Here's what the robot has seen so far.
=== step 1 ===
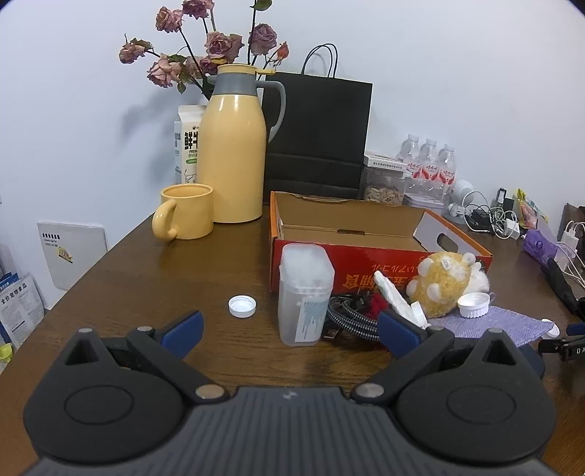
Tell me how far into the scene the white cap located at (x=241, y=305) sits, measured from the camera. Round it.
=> Depth: 30 centimeters.
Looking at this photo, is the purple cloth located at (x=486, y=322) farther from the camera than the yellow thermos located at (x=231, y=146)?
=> No.
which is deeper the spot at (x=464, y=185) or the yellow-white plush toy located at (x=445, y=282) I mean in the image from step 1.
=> The spot at (x=464, y=185) is further away.
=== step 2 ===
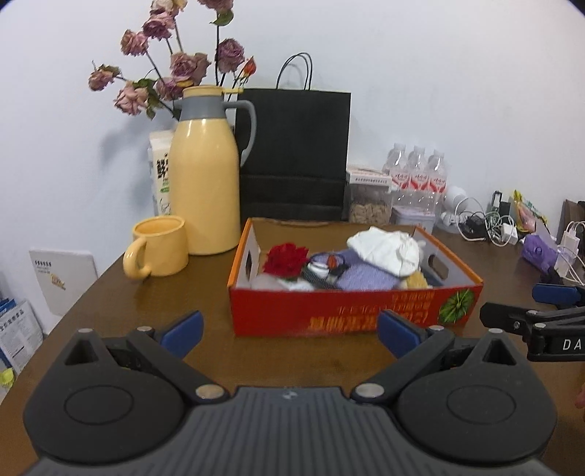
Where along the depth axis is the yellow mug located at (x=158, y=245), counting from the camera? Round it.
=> Looks like 40 centimeters.
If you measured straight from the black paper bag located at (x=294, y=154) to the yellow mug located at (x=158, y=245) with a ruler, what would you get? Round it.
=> Close to 35 centimeters.
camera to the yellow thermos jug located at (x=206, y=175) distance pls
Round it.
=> Depth: 45 centimeters.
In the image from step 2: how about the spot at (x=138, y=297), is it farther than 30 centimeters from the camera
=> Yes.
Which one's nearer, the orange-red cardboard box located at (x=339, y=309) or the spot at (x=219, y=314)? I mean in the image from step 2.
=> It's the orange-red cardboard box located at (x=339, y=309).
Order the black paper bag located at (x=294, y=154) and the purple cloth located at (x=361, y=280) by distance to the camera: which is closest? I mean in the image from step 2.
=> The purple cloth is nearer the lens.
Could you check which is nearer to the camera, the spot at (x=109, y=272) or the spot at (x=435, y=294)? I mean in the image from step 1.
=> The spot at (x=435, y=294) is nearer.
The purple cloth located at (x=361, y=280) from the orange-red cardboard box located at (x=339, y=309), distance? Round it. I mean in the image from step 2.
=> I'd say 6 centimeters.
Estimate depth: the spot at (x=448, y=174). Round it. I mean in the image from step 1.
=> Around 69 centimeters.
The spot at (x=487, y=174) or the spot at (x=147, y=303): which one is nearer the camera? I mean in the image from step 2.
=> The spot at (x=147, y=303) is closer.
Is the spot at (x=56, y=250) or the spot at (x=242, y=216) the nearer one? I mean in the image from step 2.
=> The spot at (x=242, y=216), I think.
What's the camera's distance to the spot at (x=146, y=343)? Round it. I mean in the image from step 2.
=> Estimated at 8 centimeters.
